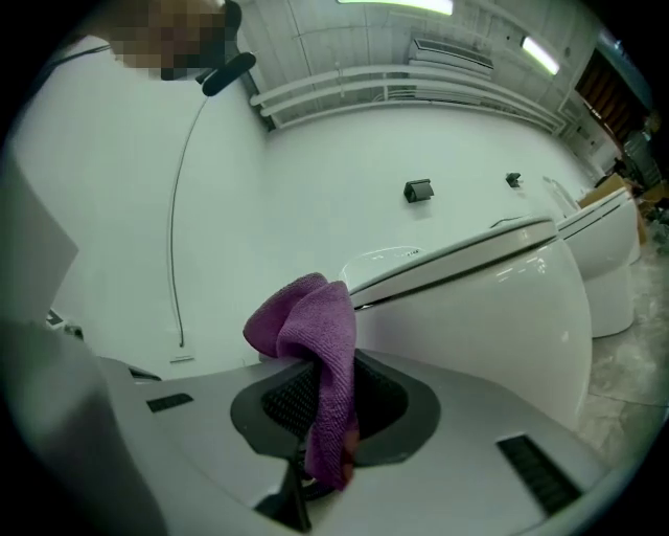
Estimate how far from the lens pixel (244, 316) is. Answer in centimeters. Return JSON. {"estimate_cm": 70.3}
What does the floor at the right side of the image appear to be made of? The floor appears to be made of polished stone or tile.
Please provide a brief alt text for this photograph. A wide-angle view from a gripper holding a purple cloth beside white toilets in a white-walled room.
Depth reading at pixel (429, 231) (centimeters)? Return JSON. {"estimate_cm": 91.0}
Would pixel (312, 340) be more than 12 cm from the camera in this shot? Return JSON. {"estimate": false}
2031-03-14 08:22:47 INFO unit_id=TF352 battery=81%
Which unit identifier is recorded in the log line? The recorded unit identifier is TF352.
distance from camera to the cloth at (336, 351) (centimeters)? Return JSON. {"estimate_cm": 8.6}
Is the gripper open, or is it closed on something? The gripper appears to be closed on an item held between its jaws.
